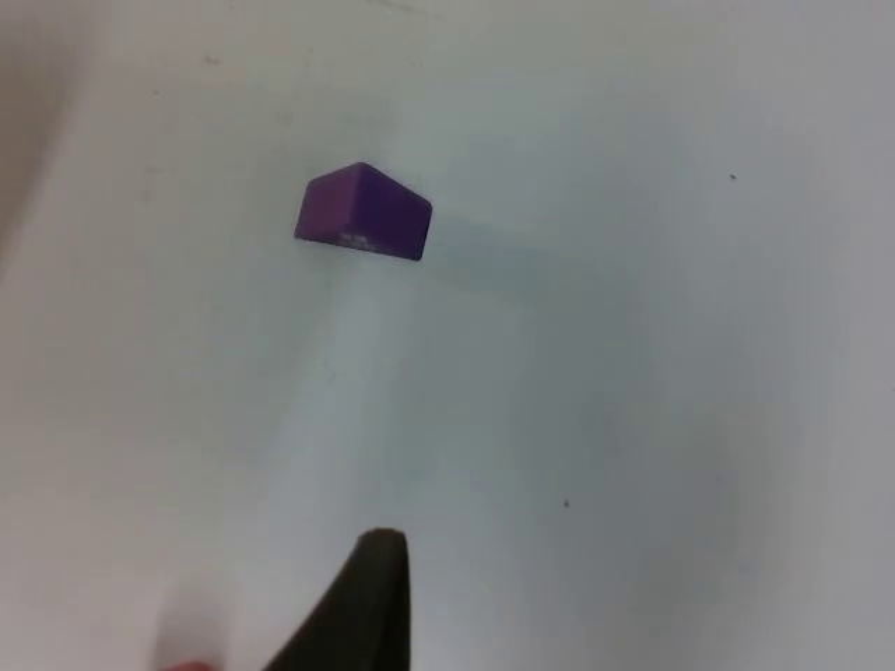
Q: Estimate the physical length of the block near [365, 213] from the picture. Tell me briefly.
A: The longest measurement of the block near [365, 213] is around 57 mm.
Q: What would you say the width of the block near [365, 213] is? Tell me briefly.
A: The physical width of the block near [365, 213] comes out to 36 mm.
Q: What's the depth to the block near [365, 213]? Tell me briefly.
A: Along the camera's viewing axis, the block near [365, 213] is 360 mm out.
